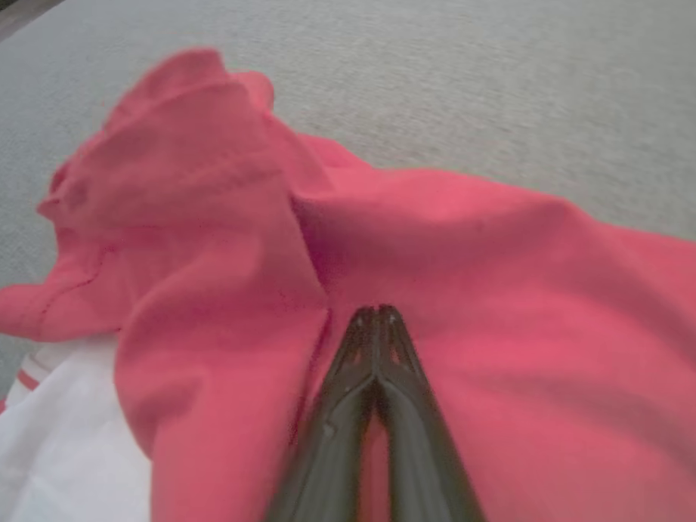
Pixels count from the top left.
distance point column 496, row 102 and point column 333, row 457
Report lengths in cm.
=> ~15.7 cm
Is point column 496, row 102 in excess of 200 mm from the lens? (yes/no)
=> No.
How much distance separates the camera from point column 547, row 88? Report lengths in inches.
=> The depth is 6.2 in.
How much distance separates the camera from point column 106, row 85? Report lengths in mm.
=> That's 256 mm.
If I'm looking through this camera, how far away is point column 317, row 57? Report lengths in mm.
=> Maybe 211 mm.
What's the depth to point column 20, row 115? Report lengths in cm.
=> About 26.9 cm.
